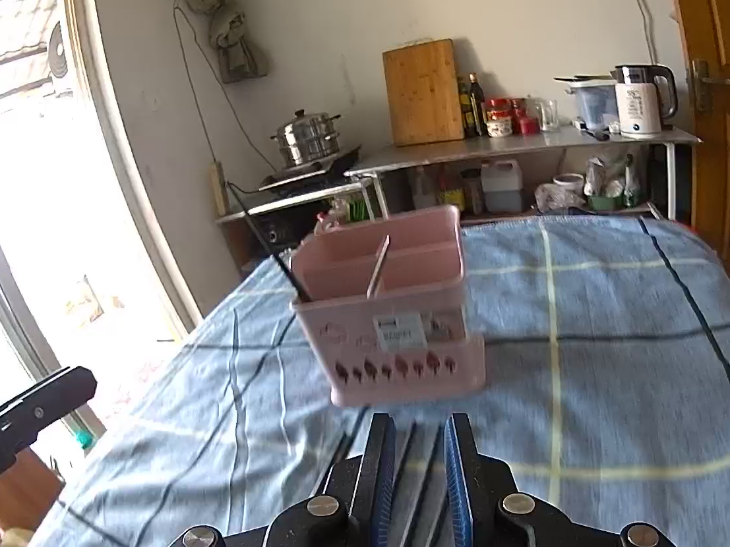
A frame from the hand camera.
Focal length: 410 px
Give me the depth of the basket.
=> Close to 336 millimeters.
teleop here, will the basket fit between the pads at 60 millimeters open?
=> no
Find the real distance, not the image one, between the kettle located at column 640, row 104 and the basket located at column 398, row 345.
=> I get 1148 millimeters.
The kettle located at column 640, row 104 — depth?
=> Close to 951 millimeters.
